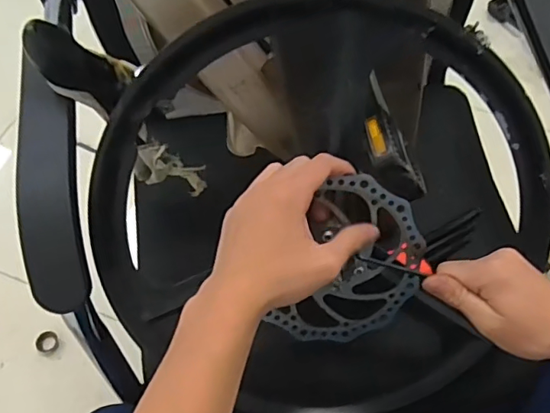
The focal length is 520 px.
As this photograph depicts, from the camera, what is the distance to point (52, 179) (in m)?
0.45

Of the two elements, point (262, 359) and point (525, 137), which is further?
point (262, 359)

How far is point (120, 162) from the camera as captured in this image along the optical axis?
0.47m

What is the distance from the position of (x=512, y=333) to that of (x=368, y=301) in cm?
12.5

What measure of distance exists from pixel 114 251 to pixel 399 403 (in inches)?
12.28

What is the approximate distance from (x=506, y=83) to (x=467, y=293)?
0.18 metres

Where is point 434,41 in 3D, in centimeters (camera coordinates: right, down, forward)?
(12.9, -13.1, 42.0)

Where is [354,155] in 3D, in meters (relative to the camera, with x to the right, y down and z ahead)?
(0.070, -0.043, 0.454)

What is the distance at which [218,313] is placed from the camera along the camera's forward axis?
0.33 meters

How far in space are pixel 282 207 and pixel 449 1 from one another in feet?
1.35

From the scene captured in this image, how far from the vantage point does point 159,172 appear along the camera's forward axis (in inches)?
23.62

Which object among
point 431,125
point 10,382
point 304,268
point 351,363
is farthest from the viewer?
point 10,382

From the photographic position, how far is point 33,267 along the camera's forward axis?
17.15 inches

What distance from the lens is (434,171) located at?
27.45 inches

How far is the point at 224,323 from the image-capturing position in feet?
1.06

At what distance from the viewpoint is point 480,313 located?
1.246 ft

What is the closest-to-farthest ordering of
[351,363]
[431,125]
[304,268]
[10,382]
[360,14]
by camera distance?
1. [304,268]
2. [360,14]
3. [351,363]
4. [431,125]
5. [10,382]

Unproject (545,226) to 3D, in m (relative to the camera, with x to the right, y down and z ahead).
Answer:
(0.254, 0.019, 0.467)

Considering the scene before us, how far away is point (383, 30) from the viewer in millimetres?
417

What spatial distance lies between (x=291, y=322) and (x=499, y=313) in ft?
0.57

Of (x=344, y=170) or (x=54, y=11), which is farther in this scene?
(x=54, y=11)

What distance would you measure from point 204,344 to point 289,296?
7.6 cm

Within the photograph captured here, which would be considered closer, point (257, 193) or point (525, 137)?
point (257, 193)
